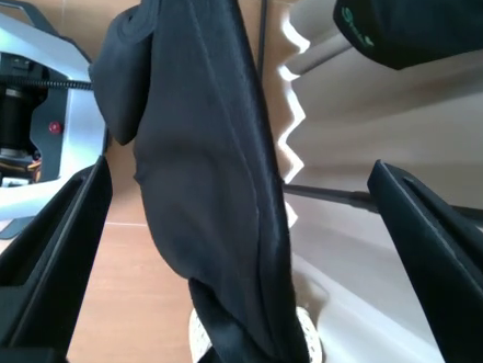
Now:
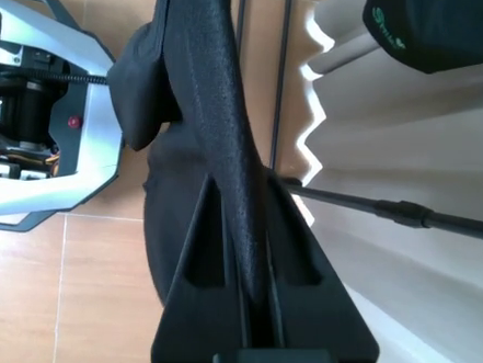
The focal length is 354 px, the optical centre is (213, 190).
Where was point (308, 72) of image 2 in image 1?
[286, 73]
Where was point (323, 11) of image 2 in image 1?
[298, 12]
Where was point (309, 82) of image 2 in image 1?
[287, 83]
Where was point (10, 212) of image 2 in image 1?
out of view
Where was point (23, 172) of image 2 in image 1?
[5, 180]
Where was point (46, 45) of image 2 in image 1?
[24, 51]
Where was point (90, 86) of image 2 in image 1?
[70, 91]
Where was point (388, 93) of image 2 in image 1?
[362, 90]
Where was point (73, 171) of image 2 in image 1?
[56, 176]
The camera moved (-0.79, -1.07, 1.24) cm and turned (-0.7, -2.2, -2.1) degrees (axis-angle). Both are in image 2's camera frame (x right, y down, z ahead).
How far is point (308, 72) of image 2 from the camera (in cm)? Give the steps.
In image 1: (286, 73)
Lens distortion: small
Corrected for the turn = (286, 73) rotated by (0.7, 2.2, 2.1) degrees = (305, 70)
Disparity in x = 305 - 308 = -3 px, too small to triangulate
Estimated depth: about 120.7 cm
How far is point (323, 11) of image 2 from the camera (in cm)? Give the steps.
In image 1: (298, 12)
Lens distortion: small
Corrected for the turn = (298, 12) rotated by (0.7, 2.2, 2.1) degrees = (320, 8)
Disparity in x = 320 - 323 = -3 px, too small to triangulate
Estimated depth: about 111.0 cm
